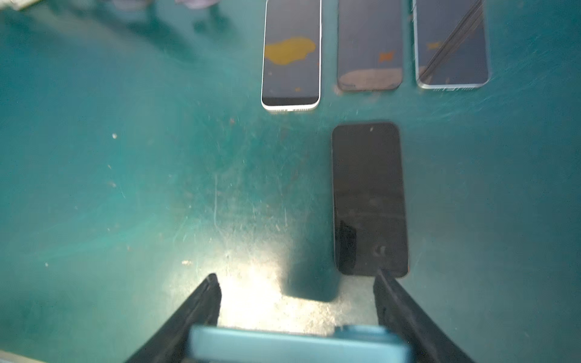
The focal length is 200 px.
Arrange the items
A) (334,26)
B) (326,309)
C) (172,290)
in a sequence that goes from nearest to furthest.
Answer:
1. (326,309)
2. (172,290)
3. (334,26)

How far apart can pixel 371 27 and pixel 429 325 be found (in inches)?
10.72

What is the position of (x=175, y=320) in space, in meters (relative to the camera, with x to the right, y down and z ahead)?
(-0.039, 0.048, 0.068)

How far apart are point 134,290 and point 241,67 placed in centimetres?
28.3

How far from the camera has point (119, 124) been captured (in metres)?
0.279

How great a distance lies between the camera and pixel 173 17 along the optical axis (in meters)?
0.296

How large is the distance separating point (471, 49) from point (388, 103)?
0.102 metres

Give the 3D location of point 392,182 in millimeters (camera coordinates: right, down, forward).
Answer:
(104, 15, 211)

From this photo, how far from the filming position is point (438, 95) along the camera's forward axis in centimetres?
22.4

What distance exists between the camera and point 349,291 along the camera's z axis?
8.07 inches

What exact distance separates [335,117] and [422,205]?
125mm

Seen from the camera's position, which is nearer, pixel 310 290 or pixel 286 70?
pixel 310 290

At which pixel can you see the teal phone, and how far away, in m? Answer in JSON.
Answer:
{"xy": [292, 345], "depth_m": 0.064}

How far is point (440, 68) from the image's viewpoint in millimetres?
223

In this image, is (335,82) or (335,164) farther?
(335,82)

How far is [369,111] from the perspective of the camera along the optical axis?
0.232 metres

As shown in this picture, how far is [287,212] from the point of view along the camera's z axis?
22.6cm

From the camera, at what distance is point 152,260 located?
9.45 inches
